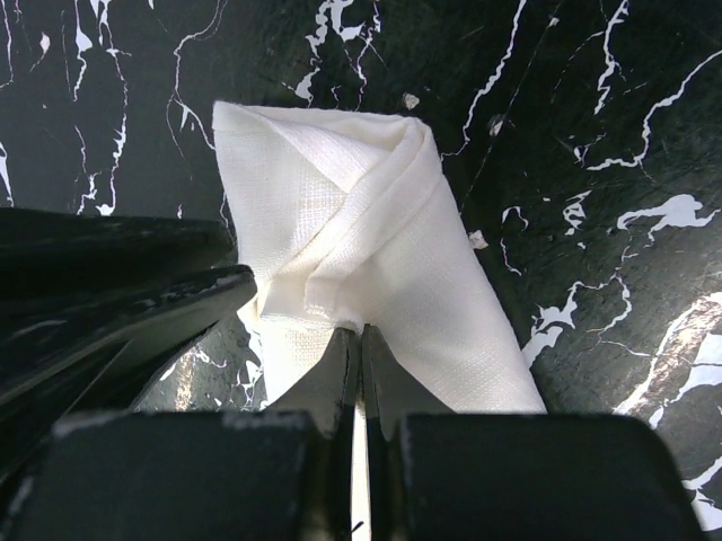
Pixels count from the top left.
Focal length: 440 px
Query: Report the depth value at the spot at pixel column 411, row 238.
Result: Somewhere near 130 mm.
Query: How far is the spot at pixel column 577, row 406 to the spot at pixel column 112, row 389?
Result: Straight line: 143 mm.
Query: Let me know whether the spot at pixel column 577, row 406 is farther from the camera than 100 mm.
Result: Yes
